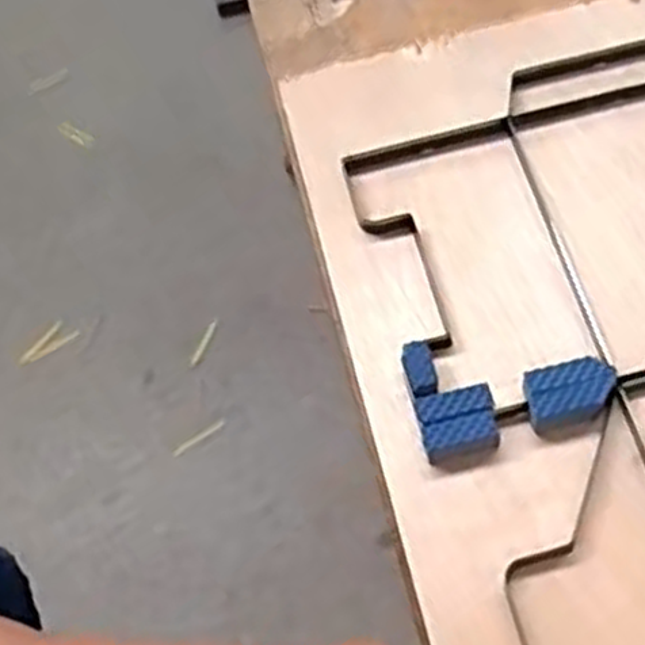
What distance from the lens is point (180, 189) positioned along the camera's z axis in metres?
1.42

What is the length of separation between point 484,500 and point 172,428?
3.012 ft

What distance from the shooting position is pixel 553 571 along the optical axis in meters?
0.30

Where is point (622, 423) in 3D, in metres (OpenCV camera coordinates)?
(0.097, 0.032, 0.321)

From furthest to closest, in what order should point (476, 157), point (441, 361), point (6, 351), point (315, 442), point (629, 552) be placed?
point (6, 351)
point (315, 442)
point (476, 157)
point (441, 361)
point (629, 552)

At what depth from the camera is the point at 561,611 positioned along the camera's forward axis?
29.5cm

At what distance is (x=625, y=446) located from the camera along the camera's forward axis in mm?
318

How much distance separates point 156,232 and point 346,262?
40.89 inches

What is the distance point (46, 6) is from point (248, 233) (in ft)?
2.22

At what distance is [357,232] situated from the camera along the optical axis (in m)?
0.37

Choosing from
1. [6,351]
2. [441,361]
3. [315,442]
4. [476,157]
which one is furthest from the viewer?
[6,351]

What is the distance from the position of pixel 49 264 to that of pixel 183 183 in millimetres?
212

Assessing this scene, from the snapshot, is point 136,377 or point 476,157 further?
point 136,377

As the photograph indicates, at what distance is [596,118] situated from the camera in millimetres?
382

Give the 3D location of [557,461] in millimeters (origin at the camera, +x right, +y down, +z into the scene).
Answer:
(74, 44, 318)

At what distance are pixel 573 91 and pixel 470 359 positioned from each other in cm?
12.1

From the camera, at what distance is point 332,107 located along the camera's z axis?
1.324 ft

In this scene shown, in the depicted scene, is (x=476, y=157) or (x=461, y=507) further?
(x=476, y=157)

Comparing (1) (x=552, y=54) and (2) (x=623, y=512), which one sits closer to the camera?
(2) (x=623, y=512)

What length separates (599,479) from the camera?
1.026 feet

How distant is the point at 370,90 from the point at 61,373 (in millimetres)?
943

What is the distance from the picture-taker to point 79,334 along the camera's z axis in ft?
4.24

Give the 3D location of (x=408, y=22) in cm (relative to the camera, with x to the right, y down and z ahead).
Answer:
(3.7, -12.9, 43.7)
